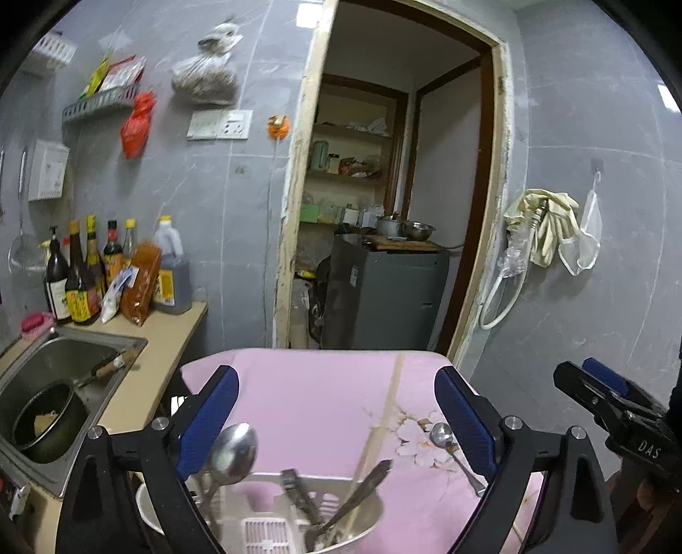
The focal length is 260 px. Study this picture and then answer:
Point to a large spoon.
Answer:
(235, 448)

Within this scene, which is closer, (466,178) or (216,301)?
(216,301)

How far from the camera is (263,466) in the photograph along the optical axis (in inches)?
11.21

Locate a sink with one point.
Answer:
(107, 341)

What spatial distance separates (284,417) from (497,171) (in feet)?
3.327

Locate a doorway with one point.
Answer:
(384,213)

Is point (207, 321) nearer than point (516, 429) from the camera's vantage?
No

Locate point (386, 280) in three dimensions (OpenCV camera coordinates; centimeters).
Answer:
(23.3, -7.6, 121.4)

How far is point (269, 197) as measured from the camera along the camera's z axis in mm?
648

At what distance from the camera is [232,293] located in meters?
0.719

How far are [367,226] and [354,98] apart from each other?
43.85 inches

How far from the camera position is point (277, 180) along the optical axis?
2.087 ft

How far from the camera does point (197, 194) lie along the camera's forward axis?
59.5 centimetres

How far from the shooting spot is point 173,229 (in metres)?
0.561

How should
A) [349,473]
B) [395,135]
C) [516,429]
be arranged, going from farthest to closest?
[395,135], [349,473], [516,429]

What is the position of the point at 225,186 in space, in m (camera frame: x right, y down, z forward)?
(-0.293, -0.293, 0.606)

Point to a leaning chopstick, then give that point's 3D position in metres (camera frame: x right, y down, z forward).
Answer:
[384, 420], at (0.080, 0.208, 0.405)

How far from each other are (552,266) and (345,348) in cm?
106.1

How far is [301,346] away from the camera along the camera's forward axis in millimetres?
1841

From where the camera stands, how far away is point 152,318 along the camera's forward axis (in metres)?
0.559

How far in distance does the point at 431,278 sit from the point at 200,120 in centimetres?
121.5

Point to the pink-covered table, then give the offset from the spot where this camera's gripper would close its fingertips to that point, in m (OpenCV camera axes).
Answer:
(320,392), offset (-0.028, 0.132, 0.306)

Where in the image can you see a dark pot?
(47, 431)
